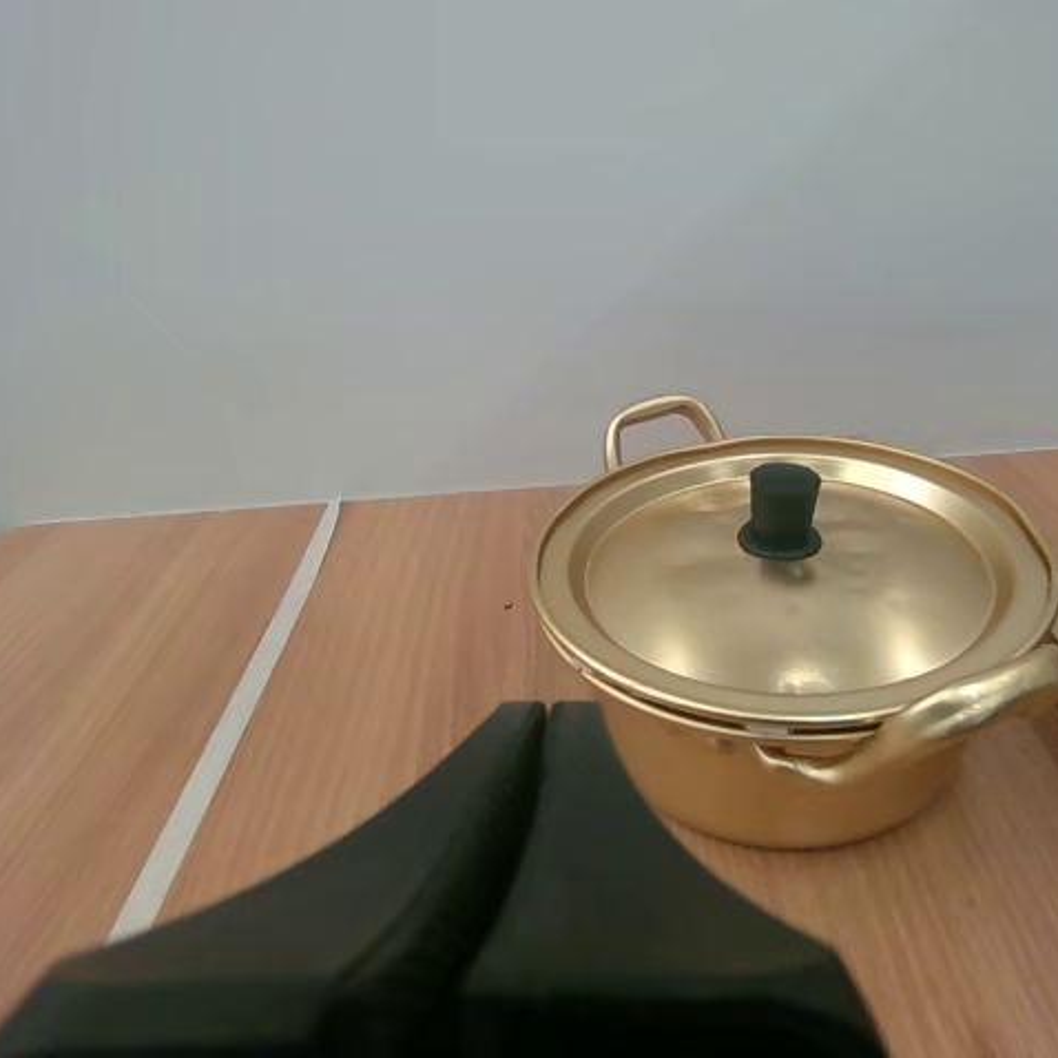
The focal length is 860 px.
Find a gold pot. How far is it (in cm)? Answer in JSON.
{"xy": [804, 662], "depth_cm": 23.7}
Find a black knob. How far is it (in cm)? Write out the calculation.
Pixel: (782, 512)
Endpoints: (779, 463), (779, 561)
Span in pixels = 561 - 463 = 98 px
Actual span ≈ 3.2 cm
Distance from the camera = focal length × actual span / span in pixels = 860 × 3.2 / 98 = 28.1 cm
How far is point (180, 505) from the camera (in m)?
0.495
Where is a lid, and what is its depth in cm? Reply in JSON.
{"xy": [793, 576], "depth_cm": 26.8}
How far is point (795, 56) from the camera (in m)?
0.391
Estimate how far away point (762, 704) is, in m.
0.224
